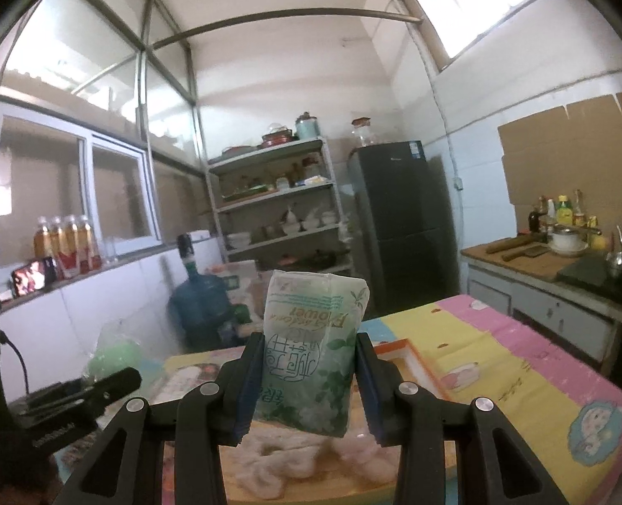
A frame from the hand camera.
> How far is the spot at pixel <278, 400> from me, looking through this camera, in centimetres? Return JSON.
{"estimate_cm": 9.6}
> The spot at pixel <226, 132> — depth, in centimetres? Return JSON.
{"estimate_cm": 225.6}
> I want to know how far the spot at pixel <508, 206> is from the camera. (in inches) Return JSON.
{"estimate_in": 49.1}
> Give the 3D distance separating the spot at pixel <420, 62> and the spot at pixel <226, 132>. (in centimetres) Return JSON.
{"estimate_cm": 190.7}
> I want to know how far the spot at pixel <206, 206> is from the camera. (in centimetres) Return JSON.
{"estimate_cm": 223.4}
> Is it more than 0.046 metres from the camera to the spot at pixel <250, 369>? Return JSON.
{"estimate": true}
